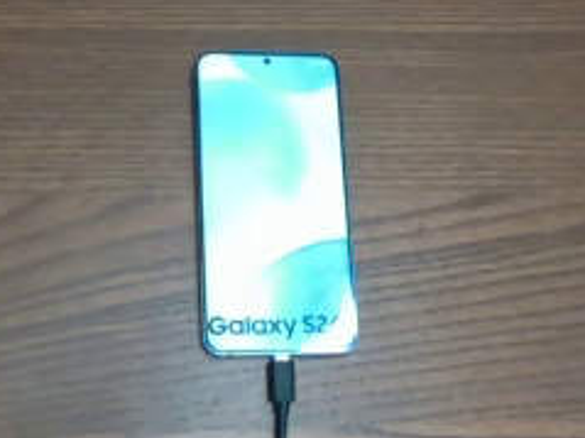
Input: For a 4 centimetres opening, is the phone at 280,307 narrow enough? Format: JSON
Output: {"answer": false}
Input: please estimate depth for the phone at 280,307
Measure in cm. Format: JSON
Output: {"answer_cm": 38.6}
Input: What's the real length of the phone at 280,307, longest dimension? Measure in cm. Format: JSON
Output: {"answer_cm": 15.8}
